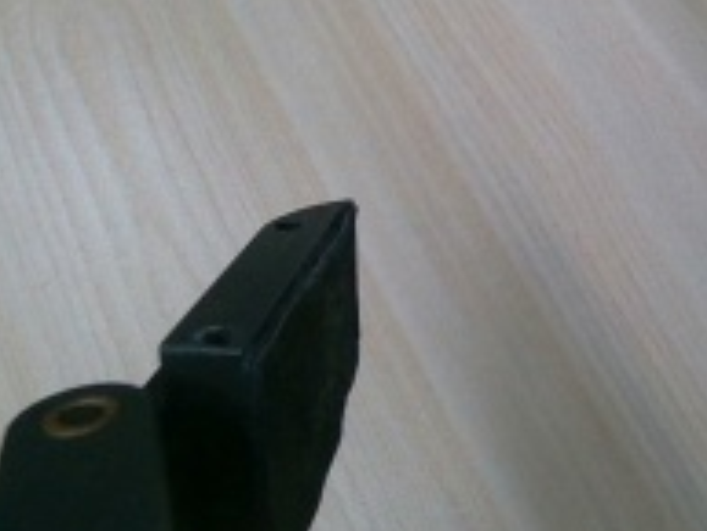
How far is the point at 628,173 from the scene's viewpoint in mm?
169

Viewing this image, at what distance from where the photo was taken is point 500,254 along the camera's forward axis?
172mm

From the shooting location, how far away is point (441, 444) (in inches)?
6.57

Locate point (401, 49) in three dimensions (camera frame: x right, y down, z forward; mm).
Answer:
(12, -51, 186)

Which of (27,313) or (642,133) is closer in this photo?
(642,133)

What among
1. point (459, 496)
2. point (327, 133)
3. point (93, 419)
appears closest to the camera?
point (93, 419)

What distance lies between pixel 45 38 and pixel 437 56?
0.096 m

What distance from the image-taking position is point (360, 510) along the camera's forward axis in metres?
0.168

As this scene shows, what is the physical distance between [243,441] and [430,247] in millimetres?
106

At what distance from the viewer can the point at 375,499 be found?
0.168 meters

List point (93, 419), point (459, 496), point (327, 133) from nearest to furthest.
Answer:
point (93, 419)
point (459, 496)
point (327, 133)

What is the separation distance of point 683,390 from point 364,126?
91 millimetres

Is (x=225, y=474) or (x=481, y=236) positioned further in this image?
(x=481, y=236)

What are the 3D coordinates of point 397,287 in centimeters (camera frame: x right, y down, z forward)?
(1.0, 0.5, 17.5)

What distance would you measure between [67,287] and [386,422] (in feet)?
0.254

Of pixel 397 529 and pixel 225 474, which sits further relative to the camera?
pixel 397 529

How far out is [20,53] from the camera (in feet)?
0.678

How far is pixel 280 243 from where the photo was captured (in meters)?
0.094

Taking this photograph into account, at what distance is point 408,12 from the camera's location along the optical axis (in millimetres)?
188

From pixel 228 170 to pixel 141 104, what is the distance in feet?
0.092

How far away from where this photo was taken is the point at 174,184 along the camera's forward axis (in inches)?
7.52

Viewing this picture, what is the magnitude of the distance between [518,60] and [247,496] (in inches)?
5.22

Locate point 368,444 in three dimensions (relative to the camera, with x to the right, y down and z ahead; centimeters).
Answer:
(0.4, 3.7, 17.0)
